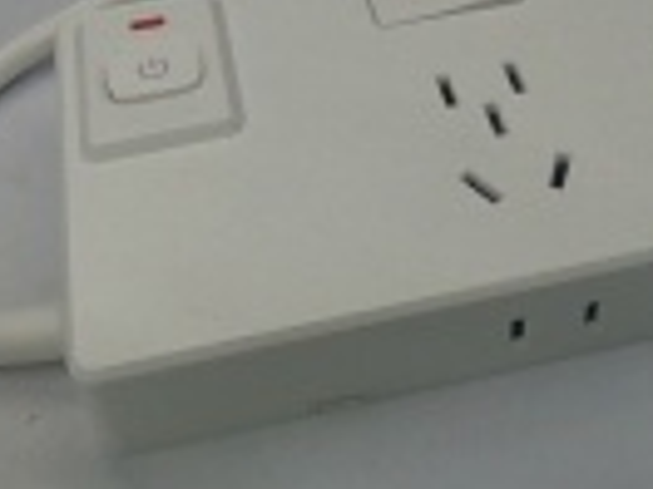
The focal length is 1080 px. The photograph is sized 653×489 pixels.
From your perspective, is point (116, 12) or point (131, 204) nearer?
point (131, 204)

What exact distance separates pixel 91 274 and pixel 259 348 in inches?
1.21

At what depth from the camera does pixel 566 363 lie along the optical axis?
18.6 cm

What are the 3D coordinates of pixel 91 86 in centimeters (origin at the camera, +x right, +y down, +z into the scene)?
(-4.3, -3.0, 19.9)

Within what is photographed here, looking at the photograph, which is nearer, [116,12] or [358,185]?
[358,185]

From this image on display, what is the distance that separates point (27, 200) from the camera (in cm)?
21.8

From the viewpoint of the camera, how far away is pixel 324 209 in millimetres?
179

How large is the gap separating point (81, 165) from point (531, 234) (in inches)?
3.10

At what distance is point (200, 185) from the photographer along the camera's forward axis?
185mm

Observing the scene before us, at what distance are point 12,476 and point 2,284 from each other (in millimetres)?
40

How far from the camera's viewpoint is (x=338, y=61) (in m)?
0.200

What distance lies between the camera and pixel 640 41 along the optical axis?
0.197m

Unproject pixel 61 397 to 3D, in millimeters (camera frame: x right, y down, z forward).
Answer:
(-46, 26, 190)

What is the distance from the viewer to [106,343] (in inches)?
6.60

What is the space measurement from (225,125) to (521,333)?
0.206 ft

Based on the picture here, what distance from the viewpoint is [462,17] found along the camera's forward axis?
0.670ft

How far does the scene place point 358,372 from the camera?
177mm

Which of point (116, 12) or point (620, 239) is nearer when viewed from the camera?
point (620, 239)

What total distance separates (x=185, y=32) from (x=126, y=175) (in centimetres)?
3.5

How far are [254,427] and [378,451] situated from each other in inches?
0.83

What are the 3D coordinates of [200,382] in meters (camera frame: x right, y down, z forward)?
(-0.019, 0.021, 0.171)
